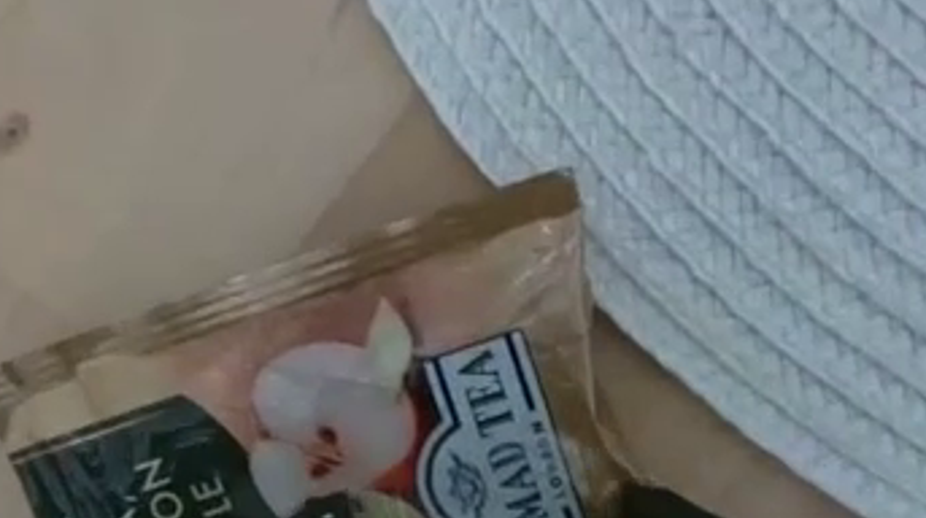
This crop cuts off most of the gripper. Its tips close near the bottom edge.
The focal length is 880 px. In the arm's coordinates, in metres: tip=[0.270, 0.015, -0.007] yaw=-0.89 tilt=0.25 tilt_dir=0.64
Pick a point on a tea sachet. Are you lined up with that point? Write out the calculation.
Tea sachet: pixel (336, 486)
Going straight down, the gripper lands at: (479, 511)
Gap right in the picture ≈ -0.018 m
Gap up in the picture ≈ 0.004 m
Picture right, in the arm's axes = (cos(yaw), sin(yaw)) = (cos(-0.89), sin(-0.89)) = (0.629, -0.777)
Picture up, in the arm's axes = (-sin(yaw), cos(yaw)) = (0.777, 0.629)
Move = gap right * picture right + gap up * picture up = -0.018 * (0.629, -0.777) + 0.004 * (0.777, 0.629) = (-0.008, 0.017) m
Goal = tip + move = (0.270, 0.015) + (-0.008, 0.017) = (0.262, 0.032) m
Distance to move = sqrt((-0.008)^2 + 0.017^2) = 0.019 m
Lined up (within 0.02 m)? 0.019 < 0.02, so yes
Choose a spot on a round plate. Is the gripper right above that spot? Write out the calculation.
Round plate: pixel (878, 187)
Going straight down, the gripper lands at: (479, 511)
Gap right in the picture ≈ 0.048 m
Gap up in the picture ≈ 0.040 m
Picture right, in the arm's axes = (cos(yaw), sin(yaw)) = (cos(-0.89), sin(-0.89)) = (0.629, -0.777)
Picture up, in the arm's axes = (-sin(yaw), cos(yaw)) = (0.777, 0.629)
Move = gap right * picture right + gap up * picture up = 0.048 * (0.629, -0.777) + 0.040 * (0.777, 0.629) = (0.061, -0.012) m
Goal = tip + move = (0.270, 0.015) + (0.061, -0.012) = (0.331, 0.003) m
Distance to move = sqrt(0.061^2 + (-0.012)^2) = 0.062 m
Lined up (within 0.02 m)? 0.062 >= 0.02, so no
